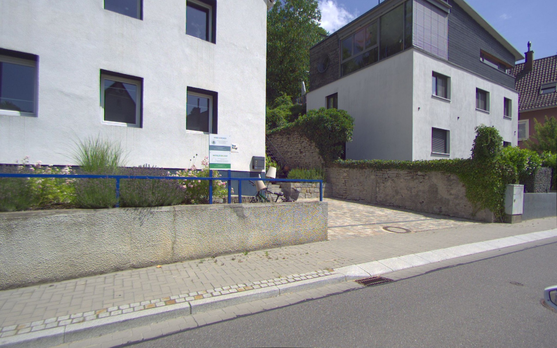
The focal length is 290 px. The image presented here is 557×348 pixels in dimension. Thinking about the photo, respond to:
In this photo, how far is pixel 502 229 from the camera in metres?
7.88

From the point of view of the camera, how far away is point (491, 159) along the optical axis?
32.0ft

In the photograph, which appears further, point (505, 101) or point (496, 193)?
point (505, 101)

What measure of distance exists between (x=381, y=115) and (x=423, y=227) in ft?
28.2

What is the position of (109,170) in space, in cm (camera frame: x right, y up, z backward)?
(-268, 8, -448)

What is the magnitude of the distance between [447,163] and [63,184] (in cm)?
1137

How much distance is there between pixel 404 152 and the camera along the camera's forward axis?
14.1 metres

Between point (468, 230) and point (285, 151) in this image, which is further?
point (285, 151)

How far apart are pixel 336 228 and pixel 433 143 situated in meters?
11.0

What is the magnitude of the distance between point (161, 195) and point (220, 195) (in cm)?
164

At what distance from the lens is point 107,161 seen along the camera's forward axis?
4591 mm

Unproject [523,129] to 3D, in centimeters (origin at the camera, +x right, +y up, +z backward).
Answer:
(2035, 374, -2398)

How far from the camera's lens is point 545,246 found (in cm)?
632

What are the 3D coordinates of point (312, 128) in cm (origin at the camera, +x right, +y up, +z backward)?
(159, 228, -1430)

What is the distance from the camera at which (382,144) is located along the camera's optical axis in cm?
1527

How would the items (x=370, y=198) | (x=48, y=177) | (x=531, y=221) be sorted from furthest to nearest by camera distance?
1. (x=370, y=198)
2. (x=531, y=221)
3. (x=48, y=177)

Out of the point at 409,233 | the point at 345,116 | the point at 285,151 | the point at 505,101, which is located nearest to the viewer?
the point at 409,233

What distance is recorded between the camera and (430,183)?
1109cm

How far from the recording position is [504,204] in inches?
388

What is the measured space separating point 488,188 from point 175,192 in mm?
10196

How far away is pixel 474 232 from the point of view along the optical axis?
7.37 metres

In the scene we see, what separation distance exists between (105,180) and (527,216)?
13.9 meters

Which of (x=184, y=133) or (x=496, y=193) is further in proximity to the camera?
(x=496, y=193)
